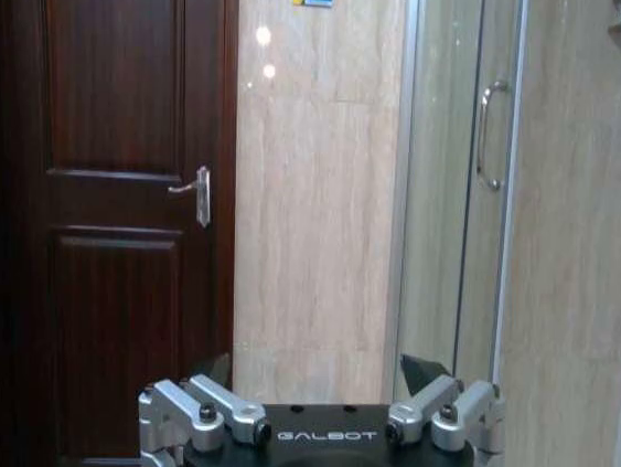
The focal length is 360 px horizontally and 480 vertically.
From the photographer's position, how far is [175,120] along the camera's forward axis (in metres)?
1.20

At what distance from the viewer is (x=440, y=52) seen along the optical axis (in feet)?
3.67

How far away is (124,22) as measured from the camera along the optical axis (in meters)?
1.16

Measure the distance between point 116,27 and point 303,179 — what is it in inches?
28.45

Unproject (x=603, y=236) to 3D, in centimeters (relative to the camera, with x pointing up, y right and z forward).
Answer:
(-1.0, 102.5, 128.3)

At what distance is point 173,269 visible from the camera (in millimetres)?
1227

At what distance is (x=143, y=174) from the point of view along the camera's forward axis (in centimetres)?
119.6

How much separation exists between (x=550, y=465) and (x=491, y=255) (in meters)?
0.97

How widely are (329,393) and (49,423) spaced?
1003mm

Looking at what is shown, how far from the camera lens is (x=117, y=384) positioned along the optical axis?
48.73 inches

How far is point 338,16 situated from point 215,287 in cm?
75.1

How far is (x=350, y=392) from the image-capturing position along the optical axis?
1.22 m

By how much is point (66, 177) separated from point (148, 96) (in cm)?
34.2

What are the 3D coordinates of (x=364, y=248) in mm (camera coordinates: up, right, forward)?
(-38, 179, 1195)

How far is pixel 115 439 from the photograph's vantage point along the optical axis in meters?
1.25

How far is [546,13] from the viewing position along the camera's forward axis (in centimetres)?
120.1

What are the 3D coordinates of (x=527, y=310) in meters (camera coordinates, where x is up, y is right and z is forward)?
(-0.204, 0.763, 1.274)

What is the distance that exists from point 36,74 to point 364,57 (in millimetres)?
1065
